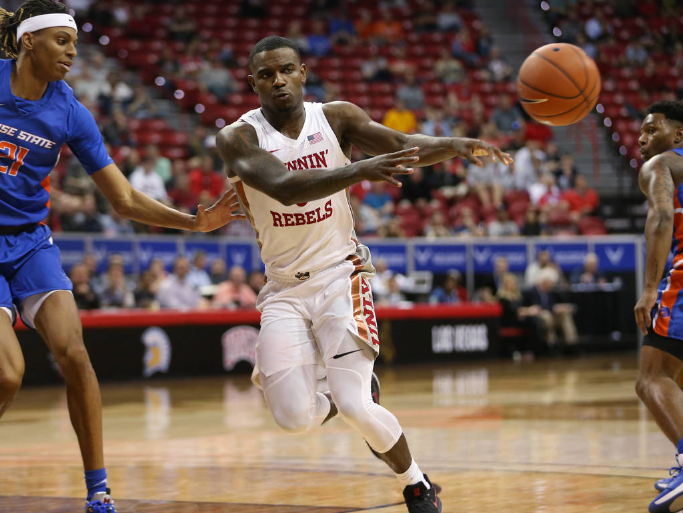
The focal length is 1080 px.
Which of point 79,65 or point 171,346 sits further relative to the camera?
point 79,65

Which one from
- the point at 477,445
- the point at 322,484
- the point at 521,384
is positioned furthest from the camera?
the point at 521,384

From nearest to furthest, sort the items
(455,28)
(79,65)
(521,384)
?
(521,384) → (79,65) → (455,28)

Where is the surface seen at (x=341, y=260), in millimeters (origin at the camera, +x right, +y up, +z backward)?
(2, -18, -5181)

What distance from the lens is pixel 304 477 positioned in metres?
6.58

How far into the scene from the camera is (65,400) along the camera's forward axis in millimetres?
11611

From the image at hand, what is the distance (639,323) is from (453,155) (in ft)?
4.84

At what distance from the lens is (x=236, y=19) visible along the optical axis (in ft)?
76.2

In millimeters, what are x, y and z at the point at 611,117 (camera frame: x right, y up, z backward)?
(5896, 3032, -23660)

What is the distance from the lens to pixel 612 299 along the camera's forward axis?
19.0 metres

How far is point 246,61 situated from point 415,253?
6.80 meters

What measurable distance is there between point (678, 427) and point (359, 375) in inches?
71.6

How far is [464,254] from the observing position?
58.9 feet

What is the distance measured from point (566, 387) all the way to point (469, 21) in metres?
14.8

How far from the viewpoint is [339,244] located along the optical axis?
5.20 m

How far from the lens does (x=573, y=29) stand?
25.0m

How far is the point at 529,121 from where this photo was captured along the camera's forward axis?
22.6m

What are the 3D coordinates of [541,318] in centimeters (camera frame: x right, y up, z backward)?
(329, -103, -1783)

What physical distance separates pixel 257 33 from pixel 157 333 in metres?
10.7

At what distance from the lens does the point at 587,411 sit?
9851 mm

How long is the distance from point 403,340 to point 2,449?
29.8 feet

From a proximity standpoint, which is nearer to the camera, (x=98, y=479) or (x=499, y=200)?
(x=98, y=479)

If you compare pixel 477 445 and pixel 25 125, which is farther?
pixel 477 445
